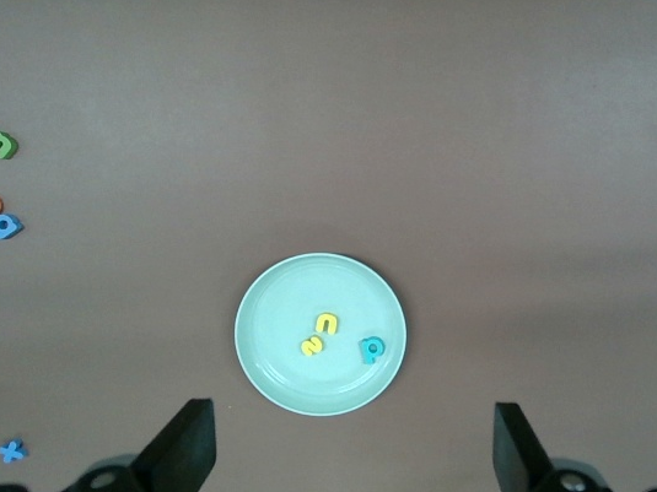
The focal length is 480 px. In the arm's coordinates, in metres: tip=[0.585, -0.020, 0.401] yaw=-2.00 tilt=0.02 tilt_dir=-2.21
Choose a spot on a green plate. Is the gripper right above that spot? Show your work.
Green plate: at (278, 307)
Going straight down, the gripper lands at: (369, 249)
Error right in the picture ~ -0.109 m
Error up in the picture ~ -0.067 m
Picture right, in the arm's axes = (cos(yaw), sin(yaw)) = (cos(-2.00), sin(-2.00)) = (-0.416, -0.909)
Picture up, in the arm's axes = (-sin(yaw), cos(yaw)) = (0.909, -0.416)
Move = error right * picture right + error up * picture up = -0.109 * (-0.416, -0.909) + (-0.067) * (0.909, -0.416) = (-0.016, 0.127) m
New position = tip + move = (0.585, -0.020) + (-0.016, 0.127) = (0.569, 0.107) m
Length of the move = sqrt((-0.016)**2 + 0.127**2) = 0.128 m
Lined up (within 0.02 m)? 0.128 >= 0.02, so no
